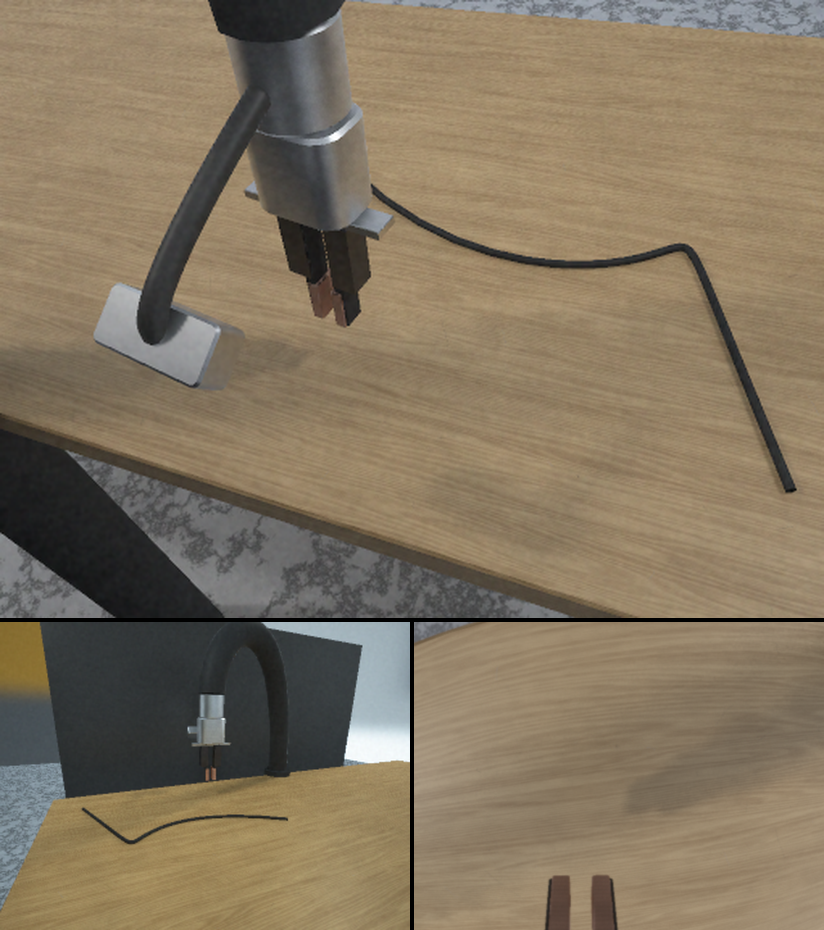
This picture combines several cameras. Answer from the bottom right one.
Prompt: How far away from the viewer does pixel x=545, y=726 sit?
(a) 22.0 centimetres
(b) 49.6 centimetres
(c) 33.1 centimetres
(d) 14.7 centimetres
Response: (d) 14.7 centimetres

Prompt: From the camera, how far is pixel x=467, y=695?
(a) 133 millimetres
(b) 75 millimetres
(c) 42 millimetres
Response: (a) 133 millimetres

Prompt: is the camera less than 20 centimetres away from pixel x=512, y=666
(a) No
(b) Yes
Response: (b) Yes

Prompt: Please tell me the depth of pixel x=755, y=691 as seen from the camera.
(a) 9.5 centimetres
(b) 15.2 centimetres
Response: (b) 15.2 centimetres

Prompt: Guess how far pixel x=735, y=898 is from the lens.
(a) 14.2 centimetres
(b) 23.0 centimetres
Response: (b) 23.0 centimetres

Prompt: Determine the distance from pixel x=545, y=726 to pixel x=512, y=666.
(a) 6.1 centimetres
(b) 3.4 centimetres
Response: (b) 3.4 centimetres

